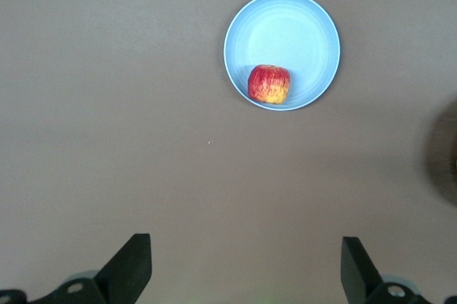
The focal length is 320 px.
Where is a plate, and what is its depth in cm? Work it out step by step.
Position in the image: (282, 29)
Opposite edges: (224, 51), (339, 51)
Size in the image = 339 − 224 = 115 px
True size ≈ 19.9 cm
Depth = focal length × true size ÷ size in the image = 320 × 19.9 ÷ 115 = 55.4 cm
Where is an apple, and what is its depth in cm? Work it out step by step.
Position in the image: (268, 82)
Opposite edges: (249, 80), (290, 87)
Size in the image = √((290 − 249)² + (87 − 80)²) = 42 px
True size ≈ 6.9 cm
Depth = focal length × true size ÷ size in the image = 320 × 6.9 ÷ 42 = 52.6 cm
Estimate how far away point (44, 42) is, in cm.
58.5
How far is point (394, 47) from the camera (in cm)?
57.2
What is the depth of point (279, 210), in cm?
64.6
